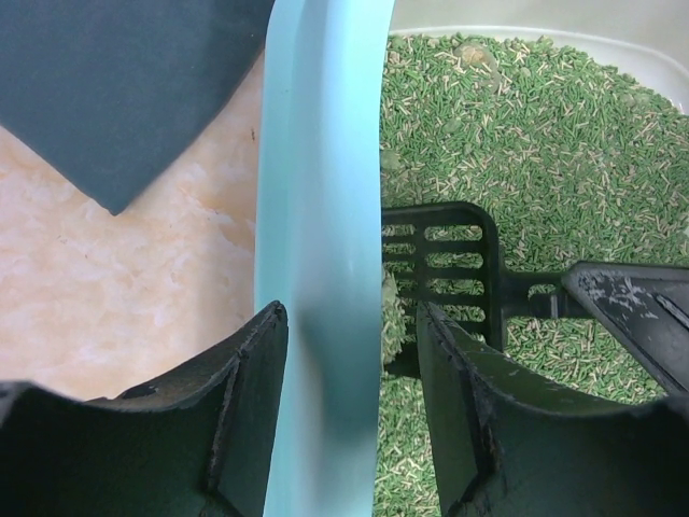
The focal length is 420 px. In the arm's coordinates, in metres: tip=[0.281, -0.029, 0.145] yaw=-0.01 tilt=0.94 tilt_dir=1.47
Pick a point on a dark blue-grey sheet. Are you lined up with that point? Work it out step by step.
Dark blue-grey sheet: pixel (120, 75)
Spot straight below the gripper: (352, 313)
Offset right in the picture ≈ -0.122 m
Offset up in the picture ≈ 0.131 m
Picture right, in the arm's axes = (cos(yaw), sin(yaw)) = (cos(-0.01), sin(-0.01)) = (1.000, -0.010)
Picture up, in the arm's axes = (-sin(yaw), cos(yaw)) = (0.010, 1.000)
Move = offset right * picture right + offset up * picture up = -0.122 * (1.000, -0.010) + 0.131 * (0.010, 1.000) = (-0.121, 0.132) m
Target = tip + move = (0.281, -0.029) + (-0.121, 0.132) = (0.160, 0.103) m
Length of the move = sqrt((-0.121)^2 + 0.132^2) = 0.179 m
Lined up (within 0.02 m)? 0.179 >= 0.02, so no
